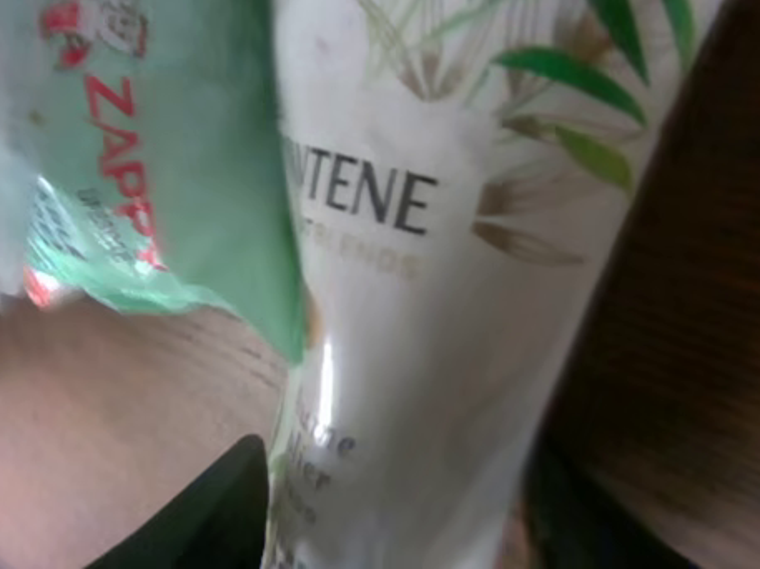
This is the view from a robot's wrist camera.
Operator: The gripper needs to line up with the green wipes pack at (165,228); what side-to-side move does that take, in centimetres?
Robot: left: 3.2
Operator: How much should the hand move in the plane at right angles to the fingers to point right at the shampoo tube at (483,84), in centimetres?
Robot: right: 1.0, up: 6.5
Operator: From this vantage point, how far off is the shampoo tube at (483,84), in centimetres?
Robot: 5.6
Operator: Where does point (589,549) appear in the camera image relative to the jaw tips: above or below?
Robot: below
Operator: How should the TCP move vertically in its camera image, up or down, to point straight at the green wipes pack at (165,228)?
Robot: up
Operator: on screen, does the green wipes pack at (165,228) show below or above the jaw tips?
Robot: above
